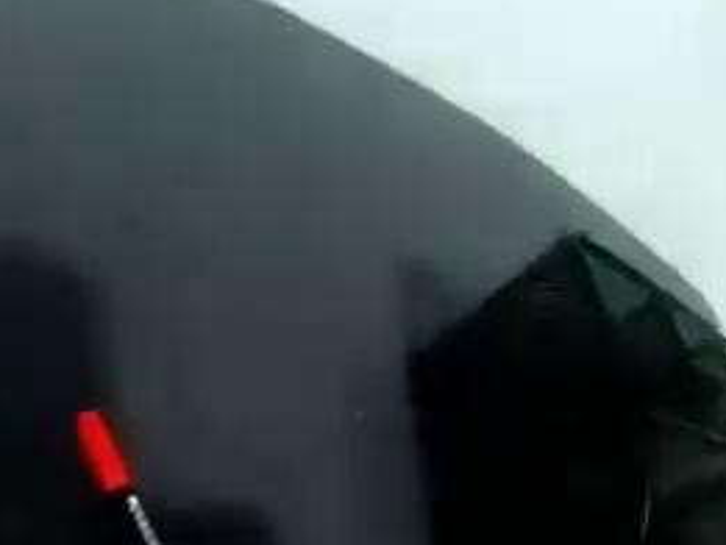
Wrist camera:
In this image, the spot at (624, 168) is behind the spot at (171, 198) by roughly 33.2cm.
In camera coordinates, the spot at (207, 476) has a depth of 17.1cm.
The distance from the camera to the spot at (237, 4) is 40.7cm.
The distance from the camera to the spot at (488, 82) comes out to 50.6cm.
The distance from the camera to the spot at (159, 165) comes out to 24.7cm.
The spot at (235, 501) is at a depth of 17.1cm.
